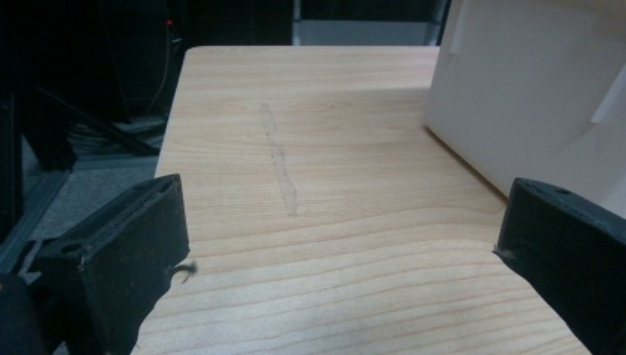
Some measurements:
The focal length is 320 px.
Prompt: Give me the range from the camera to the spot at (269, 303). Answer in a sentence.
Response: The depth of the spot at (269, 303) is 14 centimeters.

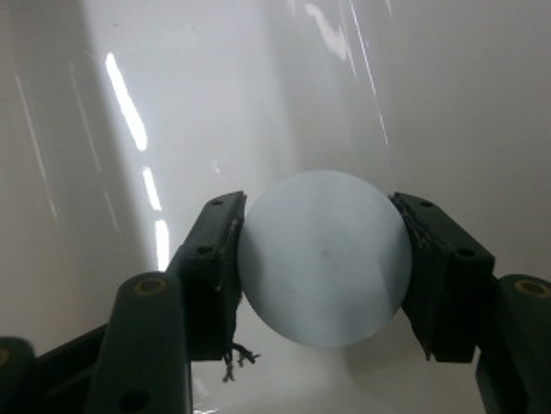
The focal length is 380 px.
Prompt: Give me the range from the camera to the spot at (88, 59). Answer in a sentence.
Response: The depth of the spot at (88, 59) is 16 centimeters.

